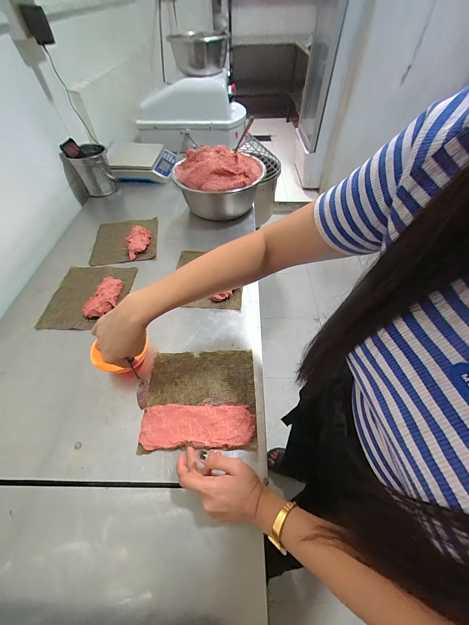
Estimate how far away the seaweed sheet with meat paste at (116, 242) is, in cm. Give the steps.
Edges: (93, 247), (157, 240)
Physical span ≈ 19.2 cm
Span in the image = √((157 - 93)² + (247 - 240)²) = 64 px
Focal length ≈ 250 px
Depth = focal length · physical span / span in the image = 250 · 19.2 / 64 = 75.0 cm
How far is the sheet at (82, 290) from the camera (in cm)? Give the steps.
Edges: (35, 328), (137, 268)
Physical span ≈ 28.8 cm
Span in the image = √((137 - 35)² + (328 - 268)²) = 118 px
Depth = focal length · physical span / span in the image = 250 · 28.8 / 118 = 61.0 cm
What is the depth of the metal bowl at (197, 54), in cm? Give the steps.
Edges: (166, 39), (228, 39)
Physical span ≈ 25.5 cm
Span in the image = 228 - 166 = 62 px
Depth = focal length · physical span / span in the image = 250 · 25.5 / 62 = 102.8 cm
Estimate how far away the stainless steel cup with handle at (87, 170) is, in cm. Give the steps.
Edges: (80, 146), (112, 194)
Physical span ≈ 20.8 cm
Span in the image = √((112 - 80)² + (194 - 146)²) = 58 px
Depth = focal length · physical span / span in the image = 250 · 20.8 / 58 = 89.7 cm
